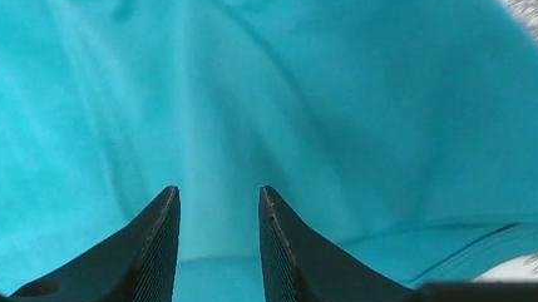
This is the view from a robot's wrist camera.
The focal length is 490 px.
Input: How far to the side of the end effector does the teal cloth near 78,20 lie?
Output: 6.9 cm left
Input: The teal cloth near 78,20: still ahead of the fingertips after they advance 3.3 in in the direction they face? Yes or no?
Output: Yes
